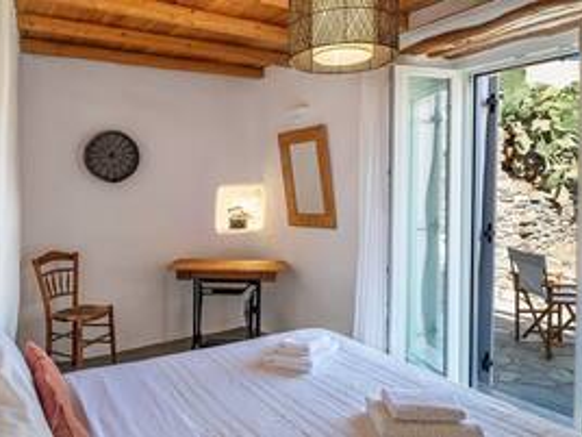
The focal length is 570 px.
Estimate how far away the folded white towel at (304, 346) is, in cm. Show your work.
Edges: (276, 345), (334, 345)
Real size ≈ 25.5 cm
Apparent size = 334 - 276 = 58 px
Depth = focal length × real size / apparent size = 570 × 25.5 / 58 = 250.6 cm
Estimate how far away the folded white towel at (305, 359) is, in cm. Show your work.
Edges: (262, 356), (333, 355)
Real size ≈ 29.7 cm
Apparent size = √((333 - 262)² + (356 - 355)²) = 71 px
Depth = focal length × real size / apparent size = 570 × 29.7 / 71 = 238.4 cm
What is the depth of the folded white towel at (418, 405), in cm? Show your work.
Edges: (384, 405), (465, 408)
Real size ≈ 24.5 cm
Apparent size = √((465 - 384)² + (408 - 405)²) = 81 px
Depth = focal length × real size / apparent size = 570 × 24.5 / 81 = 172.4 cm
